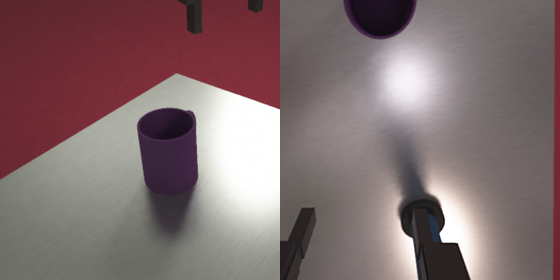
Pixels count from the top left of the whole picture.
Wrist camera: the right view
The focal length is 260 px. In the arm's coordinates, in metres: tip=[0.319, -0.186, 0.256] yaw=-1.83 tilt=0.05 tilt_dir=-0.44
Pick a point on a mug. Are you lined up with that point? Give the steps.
Mug: pixel (383, 0)
Where the gripper would land: (374, 102)
Error right in the picture ≈ 0.011 m
Error up in the picture ≈ 0.152 m
Picture right, in the arm's axes = (cos(yaw), sin(yaw)) = (cos(-1.83), sin(-1.83)) = (-0.256, -0.967)
Picture up, in the arm's axes = (-sin(yaw), cos(yaw)) = (0.967, -0.256)
Move = error right × picture right + error up × picture up = 0.011 × (-0.256, -0.967) + 0.152 × (0.967, -0.256) = (0.144, -0.050) m
New position = tip + move = (0.319, -0.186) + (0.144, -0.050) = (0.463, -0.236) m
Distance to move = √(0.144² + (-0.050)²) = 0.152 m
Lined up (within 0.02 m)? 0.152 ≥ 0.02, so no
